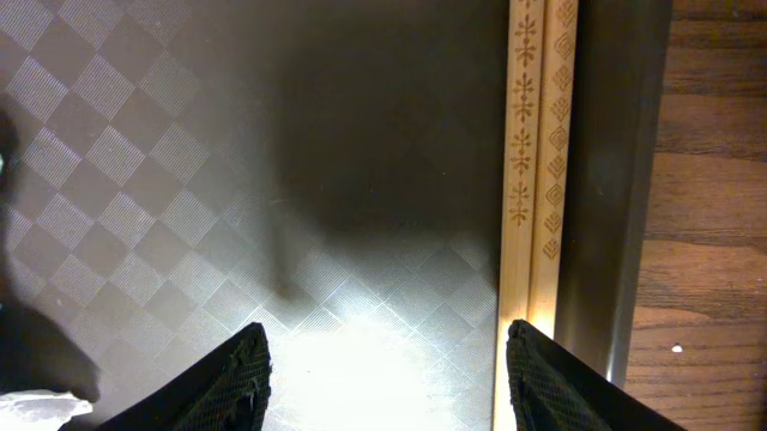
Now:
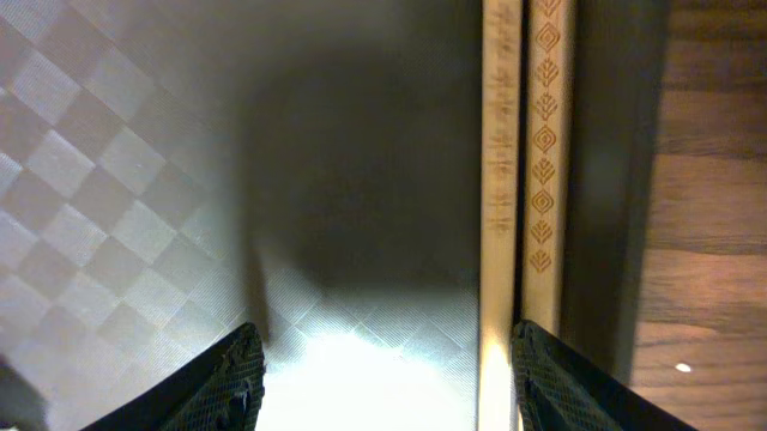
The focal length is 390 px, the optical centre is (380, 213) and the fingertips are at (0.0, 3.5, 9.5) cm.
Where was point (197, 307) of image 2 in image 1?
[234, 286]
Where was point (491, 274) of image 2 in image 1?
[510, 262]
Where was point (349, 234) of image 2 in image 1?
[374, 221]
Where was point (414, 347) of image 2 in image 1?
[430, 326]
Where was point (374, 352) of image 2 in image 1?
[392, 330]
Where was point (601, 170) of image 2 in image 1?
[604, 169]
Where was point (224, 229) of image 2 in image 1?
[261, 215]
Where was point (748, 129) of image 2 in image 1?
[741, 130]
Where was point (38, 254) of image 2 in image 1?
[94, 236]
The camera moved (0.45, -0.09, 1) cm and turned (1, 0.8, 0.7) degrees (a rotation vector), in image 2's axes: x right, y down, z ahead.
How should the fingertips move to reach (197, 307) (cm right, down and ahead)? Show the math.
Match in image 1: (234, 286)
Lens distortion: small
Corrected for the turn = (234, 286) rotated by (-1, -0.8, -0.7) degrees = (228, 295)
Disparity in x = 228 − 197 = 31 px
Pixels from centre = 228 − 380 = -152 px
Depth = (focal length × move right − pixels from centre × move ahead) ÷ disparity = (390 × 0.45 − (-152) × 1) ÷ 31 = (175.5 − (-152)) ÷ 31 = 327.5 ÷ 31 = 10.6 cm
Right of the camera = (x − centre x) × depth ÷ focal length = (197 − 380) × 10.6 ÷ 390 = -5.0 cm
Down from the camera = (y − centre y) × depth ÷ focal length = (307 − 213) × 10.6 ÷ 390 = 2.6 cm
Offset = (right, down, depth) − fingertips = (-5.0, 2.6, 10.6) − (0.0, 3.5, 9.5) = (-5.0, -0.9, 1.1) cm
Between the fingers? no
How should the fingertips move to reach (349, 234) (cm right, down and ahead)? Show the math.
Match in image 1: (374, 221)
Lens distortion: small
Corrected for the turn = (374, 221) rotated by (-1, -0.8, -0.7) degrees = (369, 228)
Disparity in x = 369 − 349 = 20 px
Pixels from centre = 369 − 380 = -11 px
Depth = (focal length × move right − pixels from centre × move ahead) ÷ disparity = (390 × 0.45 − (-11) × 1) ÷ 20 = (175.5 − (-11)) ÷ 20 = 186.5 ÷ 20 = 9.3 cm
Right of the camera = (x − centre x) × depth ÷ focal length = (349 − 380) × 9.3 ÷ 390 = -0.7 cm
Down from the camera = (y − centre y) × depth ÷ focal length = (234 − 213) × 9.3 ÷ 390 = 0.5 cm
Offset = (right, down, depth) − fingertips = (-0.7, 0.5, 9.3) − (0.0, 3.5, 9.5) = (-0.7, -3.0, -0.2) cm
Between the fingers? no
